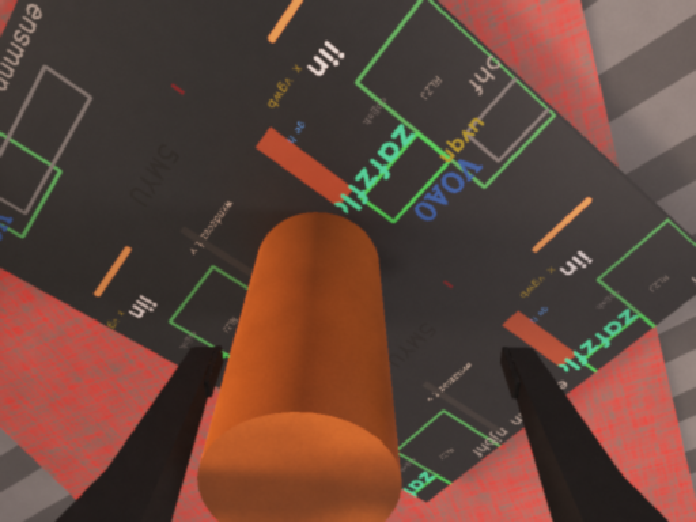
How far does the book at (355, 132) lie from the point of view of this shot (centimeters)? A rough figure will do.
The depth is 17 centimetres.

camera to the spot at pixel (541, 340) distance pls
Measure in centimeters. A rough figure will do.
Estimated at 20 centimetres.

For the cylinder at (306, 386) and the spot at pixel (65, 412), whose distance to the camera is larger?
The spot at pixel (65, 412) is further away.

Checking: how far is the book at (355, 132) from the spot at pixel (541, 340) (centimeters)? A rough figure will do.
Looks like 10 centimetres.

